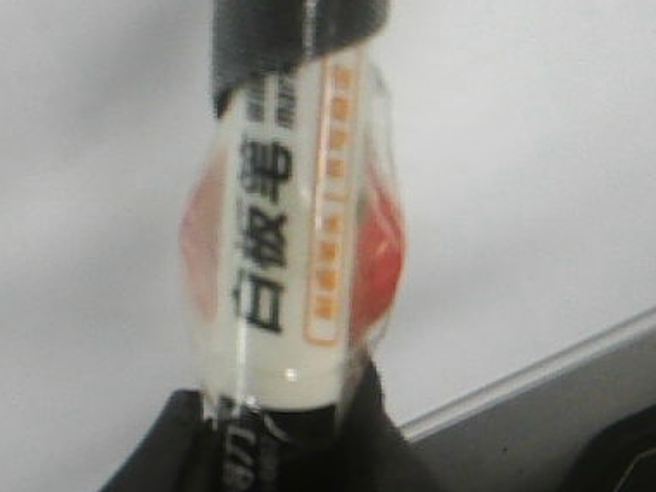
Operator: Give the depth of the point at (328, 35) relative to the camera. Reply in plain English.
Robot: The camera is separated from the point at (328, 35) by 8.8 centimetres.
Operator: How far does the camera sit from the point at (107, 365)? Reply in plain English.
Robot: The point at (107, 365) lies at roughly 27.4 centimetres from the camera.
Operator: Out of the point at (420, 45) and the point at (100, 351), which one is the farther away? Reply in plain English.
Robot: Depth comparison of the point at (420, 45) and the point at (100, 351): the farther is the point at (100, 351).
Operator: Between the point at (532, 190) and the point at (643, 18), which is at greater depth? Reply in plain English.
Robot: Depth comparison of the point at (532, 190) and the point at (643, 18): the farther is the point at (532, 190).
